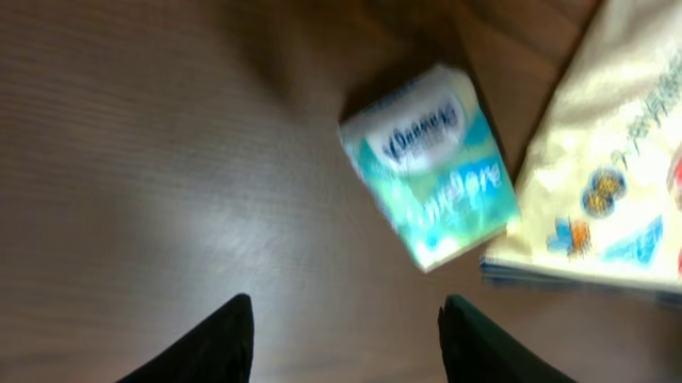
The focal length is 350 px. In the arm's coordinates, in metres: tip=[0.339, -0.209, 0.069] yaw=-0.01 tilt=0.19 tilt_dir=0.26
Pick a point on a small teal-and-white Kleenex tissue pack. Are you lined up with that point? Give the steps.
Small teal-and-white Kleenex tissue pack: pixel (418, 139)
Spot straight below the gripper: (313, 201)
Offset right in the image: about 0.035 m
Offset up in the image: about 0.037 m
Image right, in the arm's axes = (cos(yaw), sin(yaw)) = (cos(-0.01), sin(-0.01)) = (1.000, -0.010)
Image up, in the arm's axes = (-sin(yaw), cos(yaw)) = (0.010, 1.000)
Move = offset right * image right + offset up * image up = 0.035 * (1.000, -0.010) + 0.037 * (0.010, 1.000) = (0.035, 0.037) m
New position = tip + move = (0.339, -0.209) + (0.035, 0.037) = (0.374, -0.172) m
Distance to move = sqrt(0.035^2 + 0.037^2) = 0.051 m
Lined up (within 0.02 m)? 0.051 >= 0.02, so no
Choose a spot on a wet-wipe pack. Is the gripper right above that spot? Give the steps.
Wet-wipe pack: pixel (595, 234)
Spot straight below the gripper: (313, 201)
Offset right in the image: about 0.125 m
Offset up in the image: about -0.011 m
Image right, in the arm's axes = (cos(yaw), sin(yaw)) = (cos(-0.01), sin(-0.01)) = (1.000, -0.010)
Image up, in the arm's axes = (-sin(yaw), cos(yaw)) = (0.010, 1.000)
Move = offset right * image right + offset up * image up = 0.125 * (1.000, -0.010) + (-0.011) * (0.010, 1.000) = (0.125, -0.012) m
New position = tip + move = (0.339, -0.209) + (0.125, -0.012) = (0.464, -0.221) m
Distance to move = sqrt(0.125^2 + (-0.012)^2) = 0.126 m
Lined up (within 0.02 m)? 0.126 >= 0.02, so no
